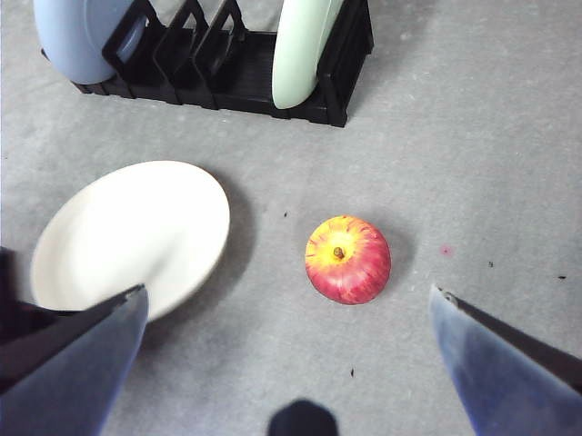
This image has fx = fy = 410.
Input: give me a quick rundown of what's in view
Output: A red and yellow apple sits on a grey surface between the gripper's fingers, with a white plate to the left and a black rack holding a blue and a pale green dish at the top.
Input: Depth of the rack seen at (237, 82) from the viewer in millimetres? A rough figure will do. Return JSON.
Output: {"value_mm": 512}
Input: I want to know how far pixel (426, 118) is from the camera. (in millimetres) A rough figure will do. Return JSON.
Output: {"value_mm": 426}
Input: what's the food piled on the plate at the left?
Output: There's no food on that plate, it's empty.
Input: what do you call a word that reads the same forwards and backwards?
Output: It's called a palindrome.
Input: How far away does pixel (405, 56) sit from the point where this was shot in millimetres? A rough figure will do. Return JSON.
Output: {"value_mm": 467}
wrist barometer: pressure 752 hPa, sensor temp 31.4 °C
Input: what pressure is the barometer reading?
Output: 752 hPa
